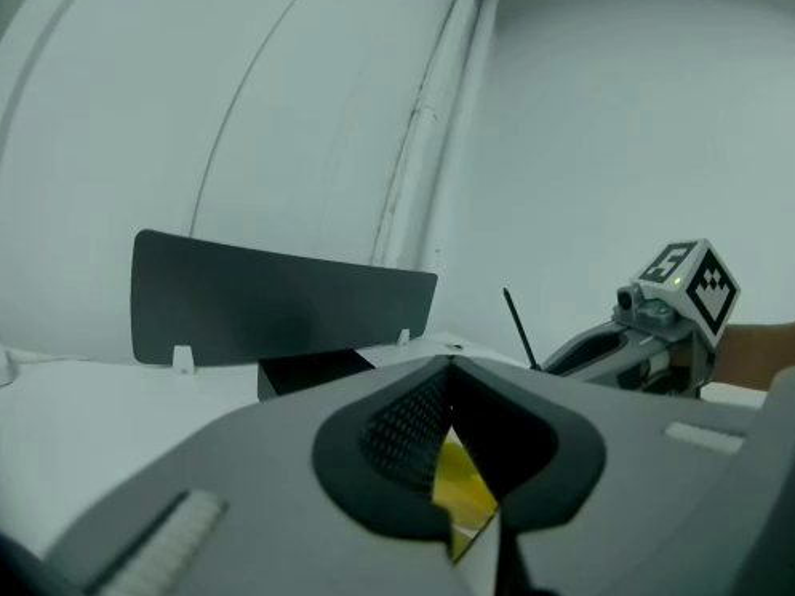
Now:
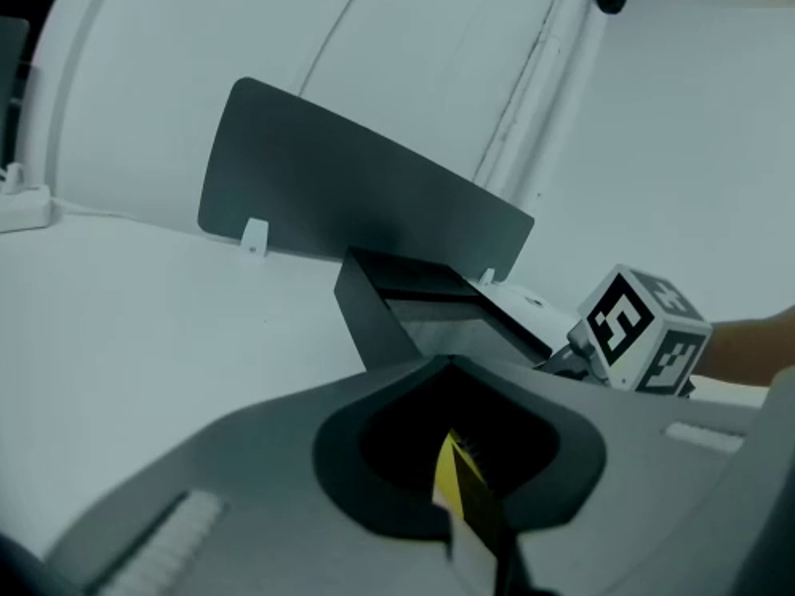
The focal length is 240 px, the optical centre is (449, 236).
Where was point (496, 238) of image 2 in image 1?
[404, 304]
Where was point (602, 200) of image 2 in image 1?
[498, 241]
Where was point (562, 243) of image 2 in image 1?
[472, 286]
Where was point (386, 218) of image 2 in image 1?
[292, 318]
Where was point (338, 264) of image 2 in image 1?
[256, 368]
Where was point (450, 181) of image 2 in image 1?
[343, 271]
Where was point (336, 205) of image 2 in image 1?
[245, 319]
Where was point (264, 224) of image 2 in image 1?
[188, 349]
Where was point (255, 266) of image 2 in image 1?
[188, 384]
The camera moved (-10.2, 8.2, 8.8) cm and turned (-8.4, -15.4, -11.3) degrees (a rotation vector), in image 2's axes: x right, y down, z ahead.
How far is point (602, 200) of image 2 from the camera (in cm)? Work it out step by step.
Match in image 1: (498, 241)
Lens distortion: too large to triangulate
Depth by eye ≈ 79.6 cm
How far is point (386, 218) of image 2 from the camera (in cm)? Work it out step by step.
Match in image 1: (292, 318)
Lens distortion: too large to triangulate
Depth by eye ≈ 45.4 cm
